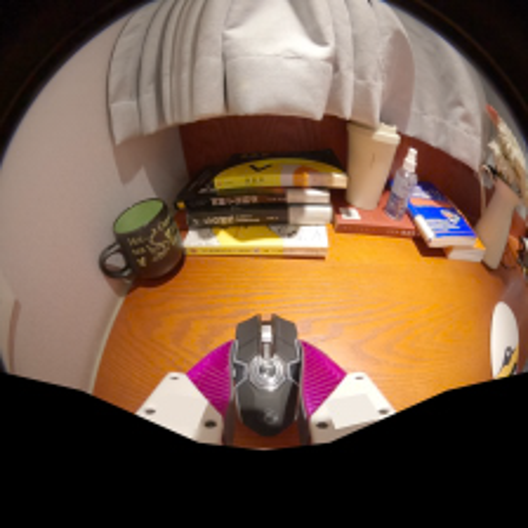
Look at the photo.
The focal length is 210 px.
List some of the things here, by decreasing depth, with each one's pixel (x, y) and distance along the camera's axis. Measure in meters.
- book: [347, 220], 0.316 m
- book: [222, 196], 0.293 m
- book: [269, 239], 0.287 m
- book: [293, 215], 0.287 m
- clear spray bottle: [404, 182], 0.260 m
- beige tumbler: [371, 152], 0.250 m
- black mug: [147, 234], 0.215 m

